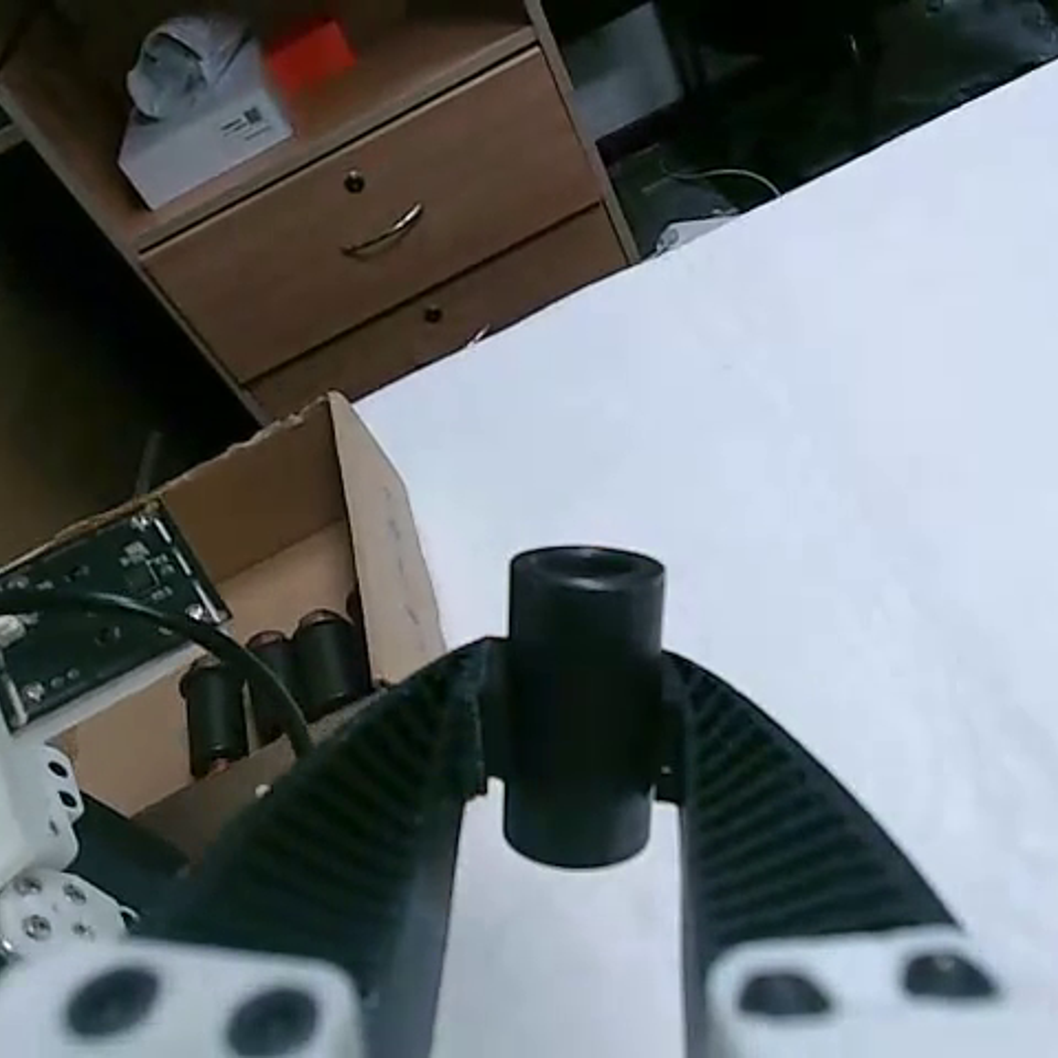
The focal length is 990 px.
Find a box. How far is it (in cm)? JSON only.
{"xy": [177, 153], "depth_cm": 91.9}
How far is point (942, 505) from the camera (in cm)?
27.2
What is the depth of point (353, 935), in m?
0.083
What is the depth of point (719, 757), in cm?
11.0
